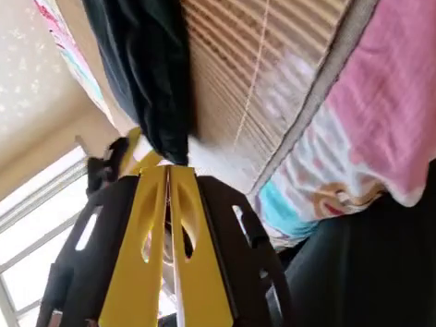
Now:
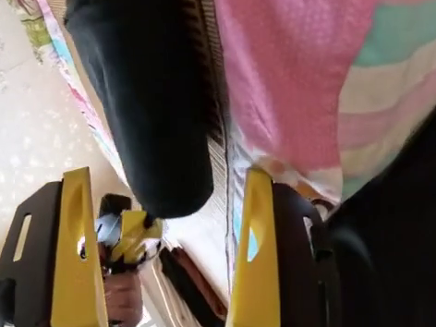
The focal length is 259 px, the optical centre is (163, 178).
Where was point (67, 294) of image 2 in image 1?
moved
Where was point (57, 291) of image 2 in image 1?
moved
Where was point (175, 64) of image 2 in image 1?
moved
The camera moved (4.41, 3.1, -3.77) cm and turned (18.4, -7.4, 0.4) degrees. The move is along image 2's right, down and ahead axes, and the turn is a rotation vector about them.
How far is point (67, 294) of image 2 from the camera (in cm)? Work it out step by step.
Same point in image 1: it moved, so can't triangulate
Depth by eye ≈ 6.7 cm
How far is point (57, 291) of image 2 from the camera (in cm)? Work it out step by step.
Same point in image 1: it moved, so can't triangulate
Depth by eye ≈ 6.8 cm
